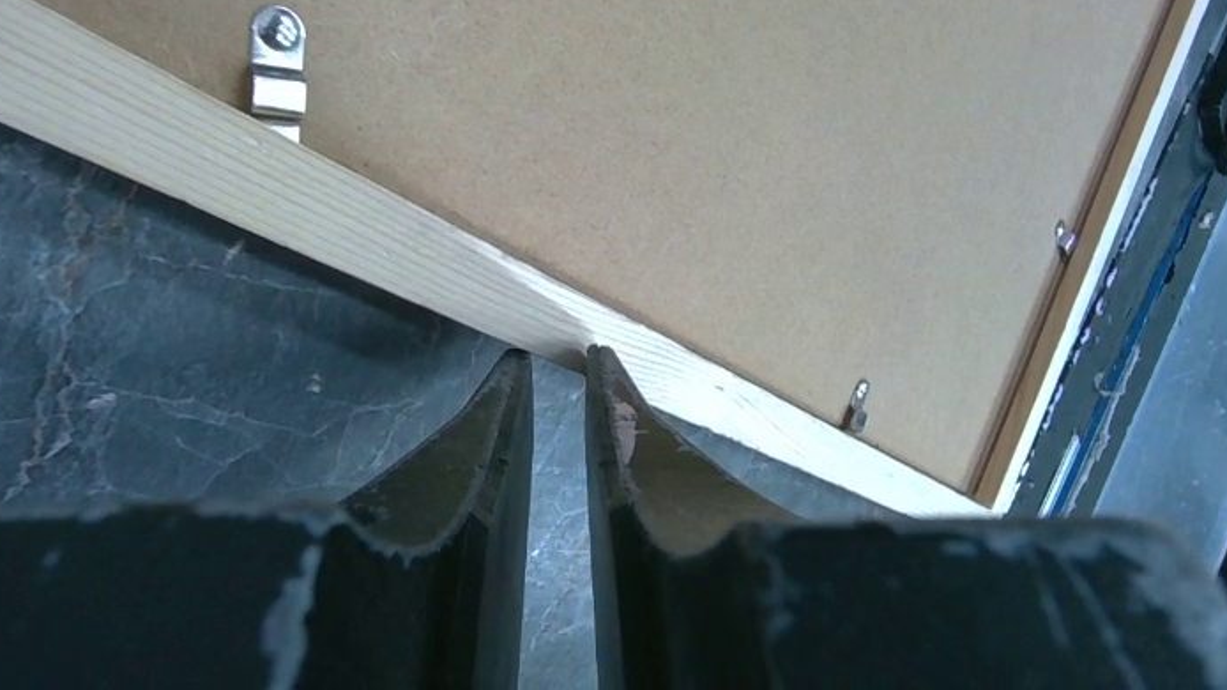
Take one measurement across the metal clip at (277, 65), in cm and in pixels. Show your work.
Real size ≈ 1.8 cm
Edges: (276, 5), (280, 133)
Size in pixels = √((280 − 276)² + (133 − 5)²) = 128 px
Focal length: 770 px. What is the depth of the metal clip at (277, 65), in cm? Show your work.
Depth = focal length × real size ÷ size in pixels = 770 × 1.8 ÷ 128 = 10.8 cm
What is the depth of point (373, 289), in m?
0.140
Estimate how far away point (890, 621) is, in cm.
3.0
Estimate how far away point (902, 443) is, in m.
0.265
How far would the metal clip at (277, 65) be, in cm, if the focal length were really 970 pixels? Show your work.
Depth = focal length × real size ÷ size in pixels = 970 × 1.8 ÷ 128 = 13.6 cm
